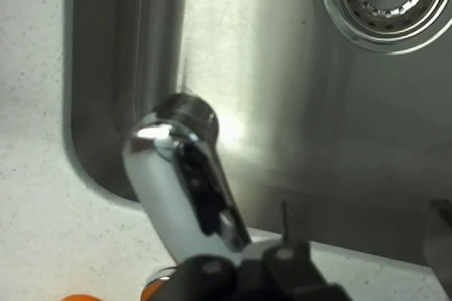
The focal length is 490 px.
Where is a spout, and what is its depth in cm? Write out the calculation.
Location: (158, 188)
Edge pixels: (138, 198), (223, 172)
Size in pixels = sqrt((223 - 138)**2 + (198 - 172)**2) = 89 px
Actual size ~ 2.6 cm
Distance = focal length * actual size / size in pixels = 490 * 2.6 / 89 = 14.3 cm
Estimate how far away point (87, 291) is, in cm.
34.2
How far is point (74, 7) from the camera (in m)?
0.278
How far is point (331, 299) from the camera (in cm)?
9.9
